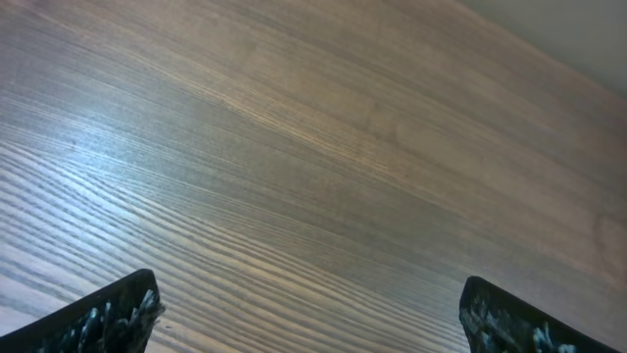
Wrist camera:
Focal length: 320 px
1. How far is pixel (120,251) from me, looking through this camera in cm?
26.8 cm
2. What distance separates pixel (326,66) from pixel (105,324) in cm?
38.2 cm
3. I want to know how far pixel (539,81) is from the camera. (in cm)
53.4 cm
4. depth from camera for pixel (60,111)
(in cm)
29.1 cm
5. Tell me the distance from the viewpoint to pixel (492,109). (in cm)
47.3 cm
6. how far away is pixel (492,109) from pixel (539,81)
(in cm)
14.3 cm
